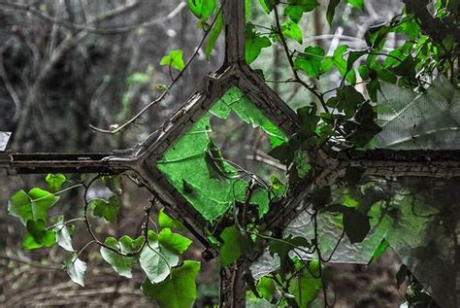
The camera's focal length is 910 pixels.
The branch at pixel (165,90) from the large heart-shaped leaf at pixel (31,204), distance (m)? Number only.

0.205

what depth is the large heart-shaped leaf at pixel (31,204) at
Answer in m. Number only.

1.022

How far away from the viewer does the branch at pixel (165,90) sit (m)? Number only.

1.079

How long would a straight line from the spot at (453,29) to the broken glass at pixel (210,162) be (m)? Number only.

0.329

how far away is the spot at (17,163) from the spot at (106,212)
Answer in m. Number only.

0.165

